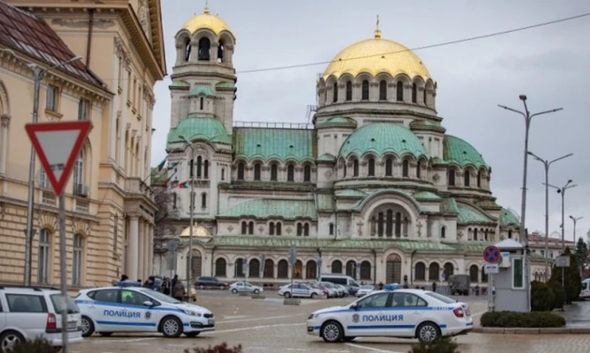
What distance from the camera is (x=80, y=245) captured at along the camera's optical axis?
44.1 m

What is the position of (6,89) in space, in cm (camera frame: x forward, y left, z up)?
(3712, 965, 291)

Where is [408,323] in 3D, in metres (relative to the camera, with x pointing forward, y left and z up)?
(28.58, -2.91, -3.79)

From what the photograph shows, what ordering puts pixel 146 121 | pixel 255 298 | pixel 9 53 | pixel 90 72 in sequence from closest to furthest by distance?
pixel 9 53, pixel 90 72, pixel 146 121, pixel 255 298

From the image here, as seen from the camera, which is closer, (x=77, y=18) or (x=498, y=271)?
(x=498, y=271)

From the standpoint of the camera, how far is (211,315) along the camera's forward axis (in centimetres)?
3039

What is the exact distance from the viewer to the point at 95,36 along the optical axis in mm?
46812

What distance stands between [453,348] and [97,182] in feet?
106

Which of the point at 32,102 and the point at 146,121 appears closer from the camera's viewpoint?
the point at 32,102

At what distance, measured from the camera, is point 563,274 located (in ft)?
211

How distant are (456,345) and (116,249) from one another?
3412 centimetres

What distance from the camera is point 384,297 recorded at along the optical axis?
95.7ft

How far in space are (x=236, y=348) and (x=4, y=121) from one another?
81.6 feet

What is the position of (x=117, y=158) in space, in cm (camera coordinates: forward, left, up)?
(4909, 784, 81)

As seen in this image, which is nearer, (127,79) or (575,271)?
(127,79)

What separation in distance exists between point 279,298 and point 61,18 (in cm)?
3754

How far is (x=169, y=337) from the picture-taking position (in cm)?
2977

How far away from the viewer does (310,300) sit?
75125 millimetres

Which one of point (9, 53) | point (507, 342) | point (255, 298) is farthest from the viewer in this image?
point (255, 298)

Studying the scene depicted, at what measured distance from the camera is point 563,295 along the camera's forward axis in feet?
173

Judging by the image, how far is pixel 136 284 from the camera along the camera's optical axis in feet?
136

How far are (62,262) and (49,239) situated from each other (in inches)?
1081

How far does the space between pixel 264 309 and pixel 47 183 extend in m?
17.9
